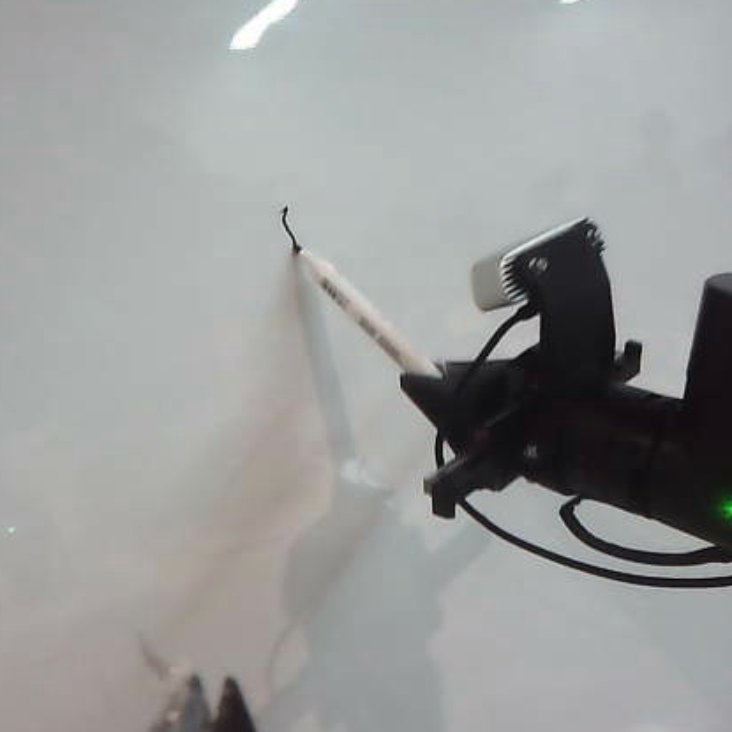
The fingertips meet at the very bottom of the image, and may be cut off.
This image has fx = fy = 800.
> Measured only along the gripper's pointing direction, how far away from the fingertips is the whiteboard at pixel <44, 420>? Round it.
Approx. 35 centimetres.
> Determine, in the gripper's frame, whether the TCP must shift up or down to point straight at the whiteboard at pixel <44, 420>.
Down.
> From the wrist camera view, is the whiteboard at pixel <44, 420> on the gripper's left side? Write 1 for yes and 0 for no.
1
